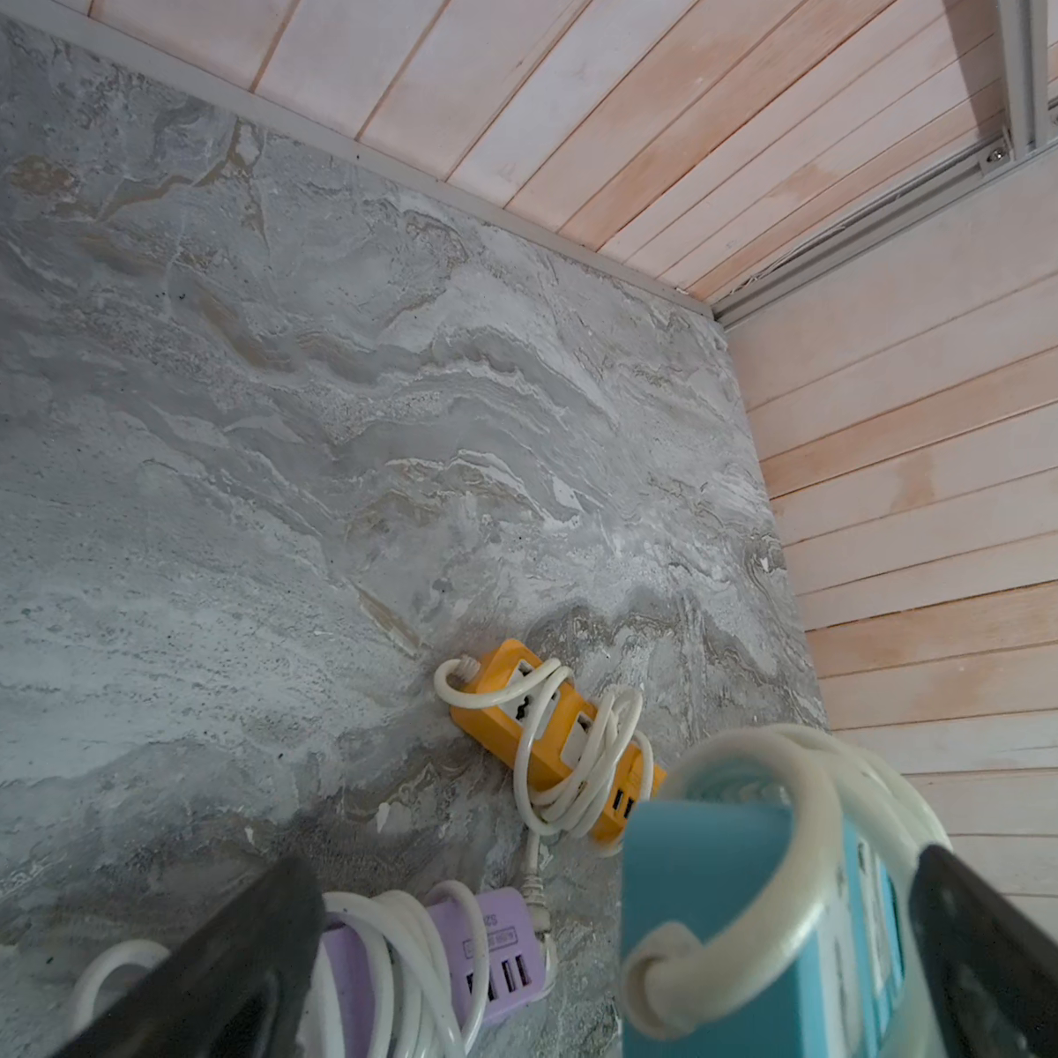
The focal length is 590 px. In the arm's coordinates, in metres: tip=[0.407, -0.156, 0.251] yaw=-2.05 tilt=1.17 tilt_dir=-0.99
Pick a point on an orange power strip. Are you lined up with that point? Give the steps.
Orange power strip: pixel (518, 695)
Going straight down, the gripper lands at: (169, 868)
Gap right in the image: about 0.140 m
Gap up in the image: about 0.083 m
Image right, in the arm's axes = (cos(yaw), sin(yaw)) = (cos(-2.05), sin(-2.05)) = (-0.461, -0.887)
Image up, in the arm's axes = (-sin(yaw), cos(yaw)) = (0.887, -0.461)
Move = gap right * image right + gap up * image up = 0.140 * (-0.461, -0.887) + 0.083 * (0.887, -0.461) = (0.009, -0.162) m
Target = tip + move = (0.407, -0.156) + (0.009, -0.162) = (0.416, -0.318) m
Distance to move = sqrt(0.009^2 + (-0.162)^2) = 0.162 m
Lined up (within 0.02 m)? 0.162 >= 0.02, so no
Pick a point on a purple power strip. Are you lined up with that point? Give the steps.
Purple power strip: pixel (502, 943)
Going straight down, the gripper lands at: (169, 868)
Gap right in the image: about 0.138 m
Gap up in the image: about -0.032 m
Image right, in the arm's axes = (cos(yaw), sin(yaw)) = (cos(-2.05), sin(-2.05)) = (-0.461, -0.887)
Image up, in the arm's axes = (-sin(yaw), cos(yaw)) = (0.887, -0.461)
Move = gap right * image right + gap up * image up = 0.138 * (-0.461, -0.887) + (-0.032) * (0.887, -0.461) = (-0.092, -0.108) m
Target = tip + move = (0.407, -0.156) + (-0.092, -0.108) = (0.315, -0.264) m
Distance to move = sqrt((-0.092)^2 + (-0.108)^2) = 0.142 m
Lined up (within 0.02 m)? 0.142 >= 0.02, so no
